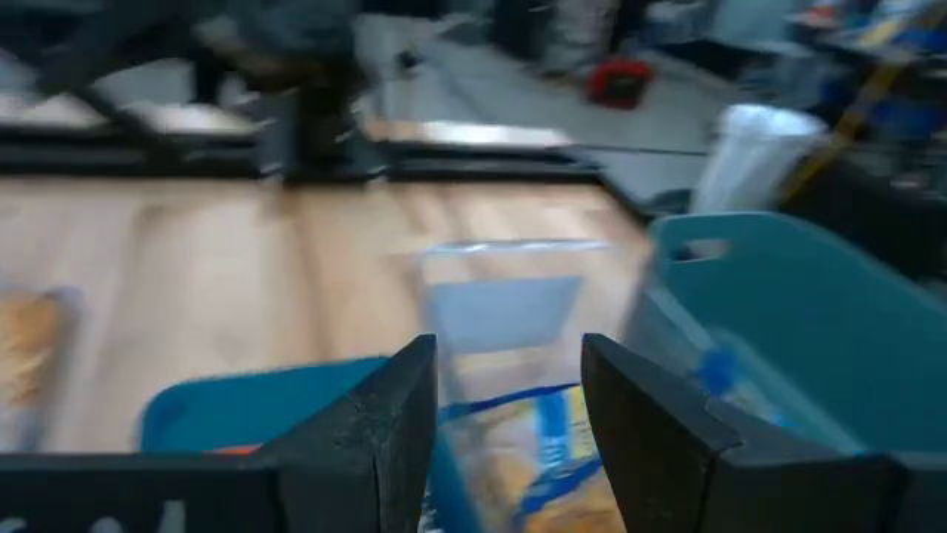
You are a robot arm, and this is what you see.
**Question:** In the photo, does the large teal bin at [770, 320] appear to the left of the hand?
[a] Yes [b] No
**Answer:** b

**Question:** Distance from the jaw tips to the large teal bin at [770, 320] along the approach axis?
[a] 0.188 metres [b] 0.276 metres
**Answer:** b

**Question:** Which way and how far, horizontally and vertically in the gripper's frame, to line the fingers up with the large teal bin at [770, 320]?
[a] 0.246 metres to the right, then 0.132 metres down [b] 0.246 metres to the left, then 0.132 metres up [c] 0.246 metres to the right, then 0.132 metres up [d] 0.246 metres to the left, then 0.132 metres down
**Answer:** a

